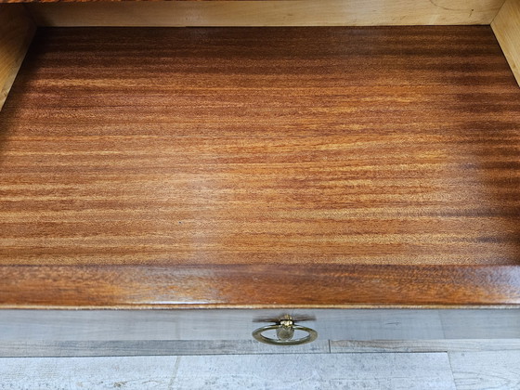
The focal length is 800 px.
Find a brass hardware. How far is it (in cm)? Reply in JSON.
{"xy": [285, 333], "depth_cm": 60.3}
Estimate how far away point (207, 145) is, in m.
0.666
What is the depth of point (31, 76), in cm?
71.3
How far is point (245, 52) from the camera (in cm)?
73.4
